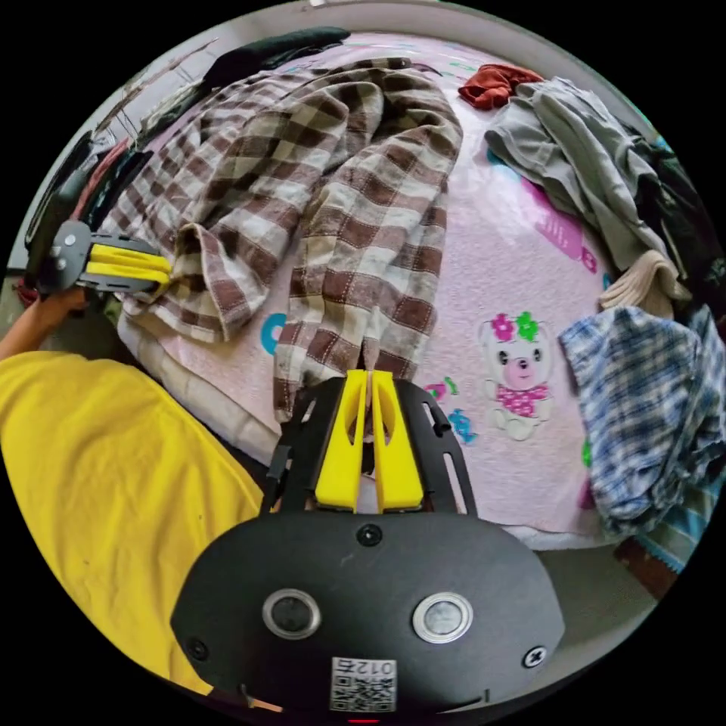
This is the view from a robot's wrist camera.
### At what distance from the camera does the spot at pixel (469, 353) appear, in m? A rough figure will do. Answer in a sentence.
From the viewpoint of this photo, the spot at pixel (469, 353) is 0.20 metres away.

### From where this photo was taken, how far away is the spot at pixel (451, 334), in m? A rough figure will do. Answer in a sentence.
The spot at pixel (451, 334) has a depth from the camera of 0.20 metres.

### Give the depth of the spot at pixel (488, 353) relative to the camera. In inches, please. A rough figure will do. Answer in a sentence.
The distance from the camera to the spot at pixel (488, 353) is 8 inches.

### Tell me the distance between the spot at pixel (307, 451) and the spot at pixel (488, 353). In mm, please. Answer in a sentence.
Taking depth into account, the spot at pixel (307, 451) and the spot at pixel (488, 353) are 201 millimetres apart.

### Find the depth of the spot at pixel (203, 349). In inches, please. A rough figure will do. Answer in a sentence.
The estimated depth of the spot at pixel (203, 349) from the camera is 8 inches.

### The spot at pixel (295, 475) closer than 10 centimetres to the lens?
Yes

